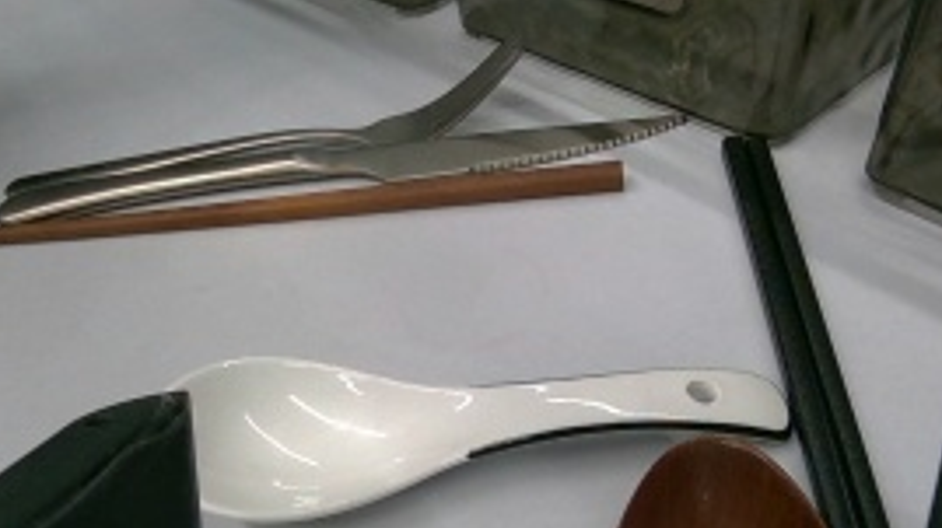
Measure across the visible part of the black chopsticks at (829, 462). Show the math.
Actual span ~ 1.2 cm
Edge pixels: (805, 470), (865, 451)
Span in the image = sqrt((865 - 805)**2 + (470 - 451)**2) = 63 px
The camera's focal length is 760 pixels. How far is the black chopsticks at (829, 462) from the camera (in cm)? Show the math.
Distance = focal length * actual span / span in the image = 760 * 1.2 / 63 = 14.5 cm
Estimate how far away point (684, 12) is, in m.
0.220
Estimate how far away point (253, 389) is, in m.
0.167
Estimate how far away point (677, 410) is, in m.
0.155
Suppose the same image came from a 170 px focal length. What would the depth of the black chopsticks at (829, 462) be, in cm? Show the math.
Distance = focal length * actual span / span in the image = 170 * 1.2 / 63 = 3.2 cm
